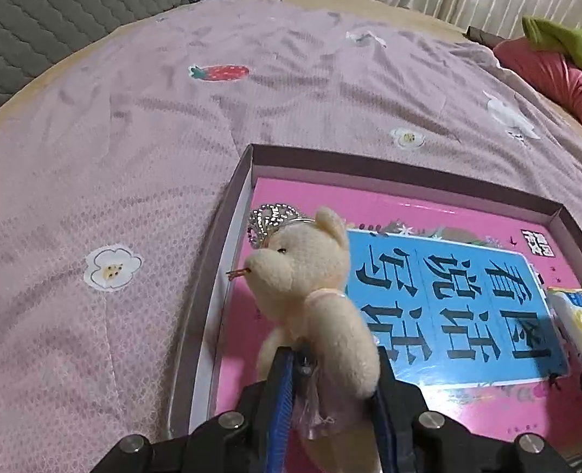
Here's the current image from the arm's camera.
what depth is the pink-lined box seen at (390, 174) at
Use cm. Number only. 25.6
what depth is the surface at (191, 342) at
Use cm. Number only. 13.8
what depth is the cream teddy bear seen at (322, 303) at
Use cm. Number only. 10.7
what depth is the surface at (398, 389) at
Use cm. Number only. 8.5
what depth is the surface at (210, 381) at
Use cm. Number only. 14.2
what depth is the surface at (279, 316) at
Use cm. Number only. 12.4
